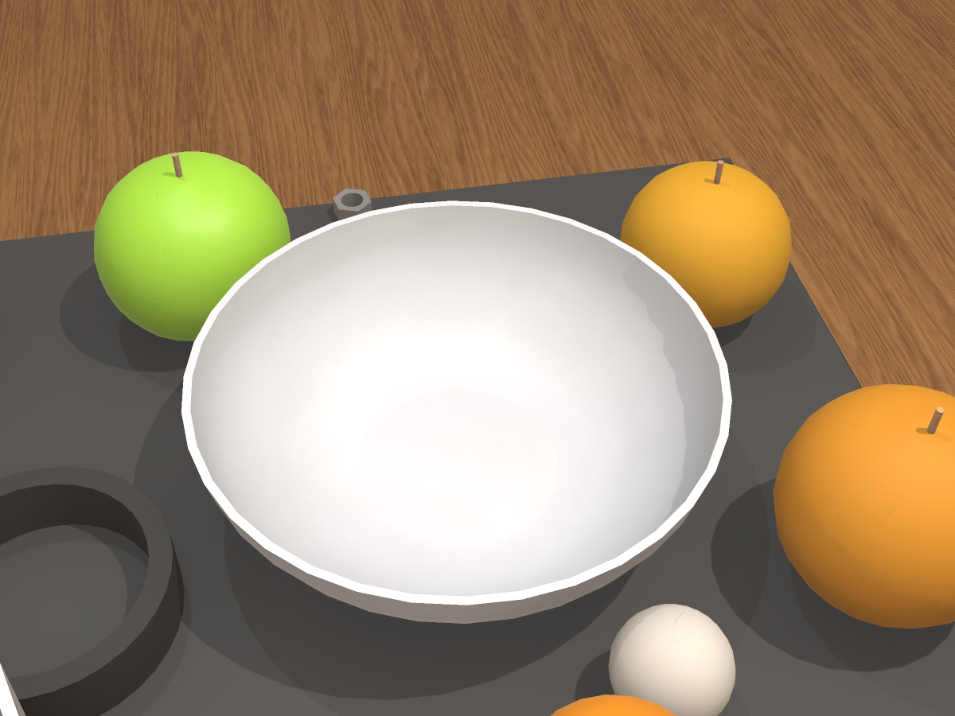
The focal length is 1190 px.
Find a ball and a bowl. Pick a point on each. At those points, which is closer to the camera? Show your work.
Ball: pixel (673, 660), depth ≈ 35.9 cm
Bowl: pixel (456, 409), depth ≈ 47.5 cm
Depths: 35.9 < 47.5
Closer to the camera: ball
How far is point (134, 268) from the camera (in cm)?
45.7
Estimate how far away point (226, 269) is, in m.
0.460
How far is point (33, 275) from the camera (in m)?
0.533
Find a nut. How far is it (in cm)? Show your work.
Pixel: (351, 203)
Opposite edges: (334, 207), (368, 196)
Apparent size = √((368 − 334)² + (207 − 196)²) = 36 px
Physical size ≈ 1.8 cm
Depth = focal length × physical size / apparent size = 1190 × 1.8 / 36 = 59.5 cm
